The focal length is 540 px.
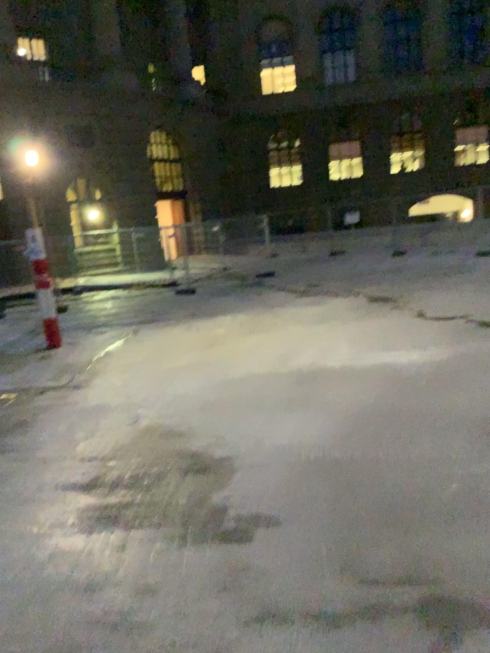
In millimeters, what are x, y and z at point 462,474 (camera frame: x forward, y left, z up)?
(3338, -1338, -952)

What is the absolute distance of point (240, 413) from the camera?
481cm

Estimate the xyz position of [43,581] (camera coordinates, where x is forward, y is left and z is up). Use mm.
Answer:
(2684, 989, -1294)

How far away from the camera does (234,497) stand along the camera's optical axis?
3348mm

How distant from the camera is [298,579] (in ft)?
8.25

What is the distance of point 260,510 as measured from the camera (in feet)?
10.4

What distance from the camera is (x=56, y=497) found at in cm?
358

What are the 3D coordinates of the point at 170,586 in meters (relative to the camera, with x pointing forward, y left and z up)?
(2.56, 0.34, -1.26)

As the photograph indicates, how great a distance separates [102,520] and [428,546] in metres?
1.84

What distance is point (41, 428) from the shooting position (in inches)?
191

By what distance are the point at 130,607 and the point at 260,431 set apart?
81.2 inches

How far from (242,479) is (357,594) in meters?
1.31

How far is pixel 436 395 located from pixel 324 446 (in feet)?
4.57

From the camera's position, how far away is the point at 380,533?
2.81 meters

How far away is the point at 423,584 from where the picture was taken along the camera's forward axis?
239cm

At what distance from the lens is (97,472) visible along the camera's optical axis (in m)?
3.91
